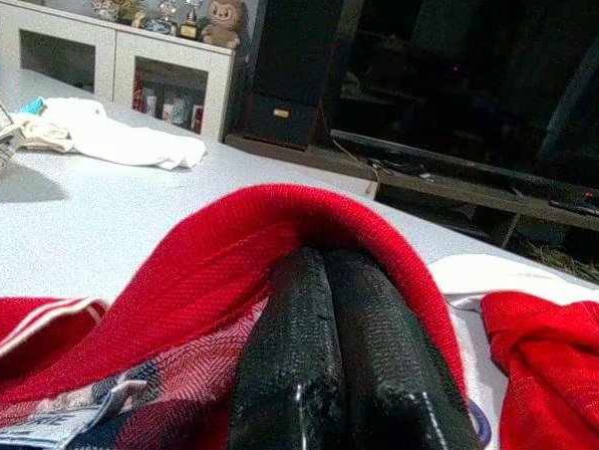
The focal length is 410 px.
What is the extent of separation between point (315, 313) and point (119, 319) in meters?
0.066

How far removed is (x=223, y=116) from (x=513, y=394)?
1.192 m

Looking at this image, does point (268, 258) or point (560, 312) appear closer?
point (268, 258)

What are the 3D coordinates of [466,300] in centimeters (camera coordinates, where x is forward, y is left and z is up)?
(42.0, -17.1, -7.8)

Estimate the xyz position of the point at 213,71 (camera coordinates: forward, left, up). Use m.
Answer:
(1.258, 0.271, 0.480)

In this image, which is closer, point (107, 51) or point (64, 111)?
point (64, 111)

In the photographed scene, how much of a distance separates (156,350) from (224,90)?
4.189 feet

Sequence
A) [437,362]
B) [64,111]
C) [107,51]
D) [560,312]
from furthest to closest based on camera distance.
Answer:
1. [107,51]
2. [64,111]
3. [560,312]
4. [437,362]

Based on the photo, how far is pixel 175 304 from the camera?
99 mm

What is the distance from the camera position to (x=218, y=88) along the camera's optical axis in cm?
127.4

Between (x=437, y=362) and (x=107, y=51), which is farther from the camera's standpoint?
(x=107, y=51)

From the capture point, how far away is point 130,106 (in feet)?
4.272

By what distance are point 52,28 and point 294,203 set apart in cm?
149.6

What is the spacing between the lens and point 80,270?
1.075 feet

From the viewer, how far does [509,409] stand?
280mm

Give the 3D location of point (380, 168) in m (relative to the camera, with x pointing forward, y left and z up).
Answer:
(1.374, -0.274, 0.192)

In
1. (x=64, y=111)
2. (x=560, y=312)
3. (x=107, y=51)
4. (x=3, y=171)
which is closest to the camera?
(x=560, y=312)

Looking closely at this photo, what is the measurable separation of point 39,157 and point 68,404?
0.560 m

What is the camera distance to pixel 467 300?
0.419m

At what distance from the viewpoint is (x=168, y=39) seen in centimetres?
123.3

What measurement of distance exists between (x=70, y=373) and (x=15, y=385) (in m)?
0.039

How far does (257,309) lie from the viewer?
10.0 cm

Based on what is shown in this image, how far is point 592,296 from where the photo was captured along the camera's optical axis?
39.0cm
